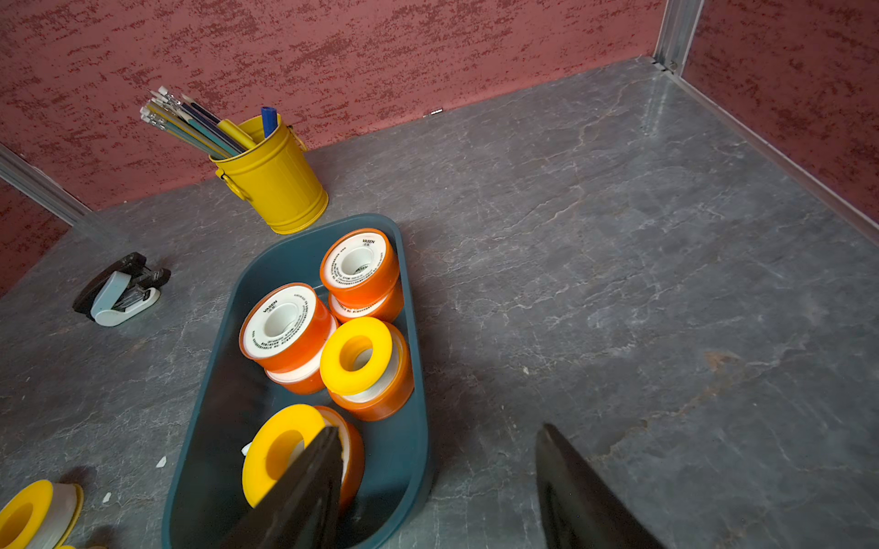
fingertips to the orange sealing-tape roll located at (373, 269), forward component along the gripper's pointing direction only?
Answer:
18.1 centimetres
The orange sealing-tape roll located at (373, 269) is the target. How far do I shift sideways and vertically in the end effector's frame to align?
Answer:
5.5 centimetres to the left, then 3.4 centimetres down
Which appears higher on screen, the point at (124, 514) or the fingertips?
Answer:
the fingertips
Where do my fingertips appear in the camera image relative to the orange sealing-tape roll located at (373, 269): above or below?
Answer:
below
